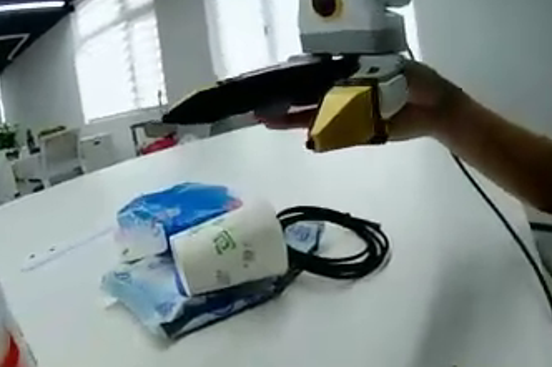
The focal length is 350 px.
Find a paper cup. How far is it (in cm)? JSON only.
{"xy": [236, 248], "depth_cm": 27.4}
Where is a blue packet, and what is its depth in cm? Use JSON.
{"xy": [167, 211], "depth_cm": 38.7}
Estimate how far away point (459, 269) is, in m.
0.290
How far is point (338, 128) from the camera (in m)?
0.148
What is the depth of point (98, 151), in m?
3.213
